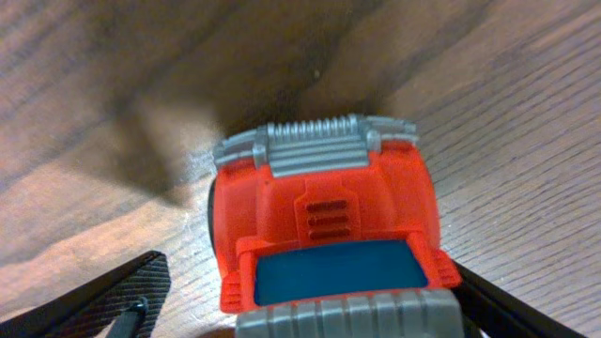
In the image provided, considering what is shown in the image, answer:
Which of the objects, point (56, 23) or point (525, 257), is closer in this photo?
point (56, 23)

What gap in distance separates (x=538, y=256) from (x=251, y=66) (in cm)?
13.6

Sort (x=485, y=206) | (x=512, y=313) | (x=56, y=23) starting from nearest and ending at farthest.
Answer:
1. (x=512, y=313)
2. (x=56, y=23)
3. (x=485, y=206)

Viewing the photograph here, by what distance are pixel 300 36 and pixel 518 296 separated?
142mm

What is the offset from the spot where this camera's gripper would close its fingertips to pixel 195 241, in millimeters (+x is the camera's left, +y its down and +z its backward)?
(40, -6, -24)

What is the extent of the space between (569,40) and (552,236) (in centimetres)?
7.4

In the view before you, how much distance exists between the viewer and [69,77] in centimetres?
9.6

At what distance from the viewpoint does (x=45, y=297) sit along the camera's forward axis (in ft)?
0.418

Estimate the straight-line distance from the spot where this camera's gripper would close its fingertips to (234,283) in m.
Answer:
0.029

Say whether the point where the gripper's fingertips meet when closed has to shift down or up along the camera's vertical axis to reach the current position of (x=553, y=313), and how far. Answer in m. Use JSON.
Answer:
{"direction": "down", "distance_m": 0.031}

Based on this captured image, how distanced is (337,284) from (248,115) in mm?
61

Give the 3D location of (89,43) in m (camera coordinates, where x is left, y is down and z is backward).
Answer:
(0.063, -0.038, -0.092)

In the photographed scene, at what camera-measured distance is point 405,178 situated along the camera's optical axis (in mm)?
75

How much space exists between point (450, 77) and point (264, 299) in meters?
0.087

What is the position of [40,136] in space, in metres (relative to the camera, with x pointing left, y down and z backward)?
(0.087, -0.011, -0.102)

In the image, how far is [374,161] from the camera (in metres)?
0.074

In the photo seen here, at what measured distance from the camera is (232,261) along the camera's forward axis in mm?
74

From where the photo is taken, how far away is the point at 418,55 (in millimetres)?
95

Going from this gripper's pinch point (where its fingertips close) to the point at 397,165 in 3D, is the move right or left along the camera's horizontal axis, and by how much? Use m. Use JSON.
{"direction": "right", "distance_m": 0.025}

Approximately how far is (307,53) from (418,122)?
0.044 meters

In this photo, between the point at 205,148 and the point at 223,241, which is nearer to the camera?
the point at 223,241

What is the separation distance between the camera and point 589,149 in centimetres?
10.8

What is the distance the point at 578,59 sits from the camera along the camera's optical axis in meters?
0.097

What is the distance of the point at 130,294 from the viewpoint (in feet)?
0.247

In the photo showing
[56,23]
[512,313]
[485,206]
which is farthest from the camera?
[485,206]

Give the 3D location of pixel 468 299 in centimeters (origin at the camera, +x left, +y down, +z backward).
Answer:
(-4.3, 3.3, -7.6)
